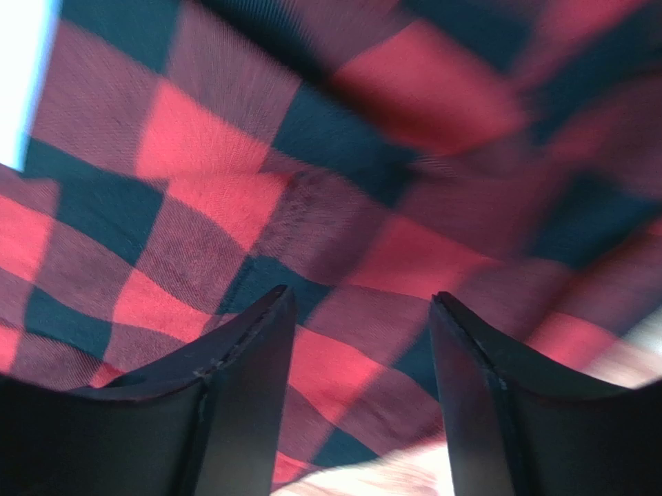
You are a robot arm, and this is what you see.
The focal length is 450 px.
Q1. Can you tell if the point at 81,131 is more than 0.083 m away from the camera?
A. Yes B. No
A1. A

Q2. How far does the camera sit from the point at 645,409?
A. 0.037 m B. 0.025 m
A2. A

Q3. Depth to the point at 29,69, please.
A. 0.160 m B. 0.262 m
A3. A

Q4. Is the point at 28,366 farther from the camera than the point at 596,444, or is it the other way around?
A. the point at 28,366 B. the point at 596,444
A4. A

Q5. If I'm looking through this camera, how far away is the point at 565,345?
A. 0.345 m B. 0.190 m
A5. B

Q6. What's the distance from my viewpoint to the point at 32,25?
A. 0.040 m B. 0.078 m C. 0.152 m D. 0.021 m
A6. C

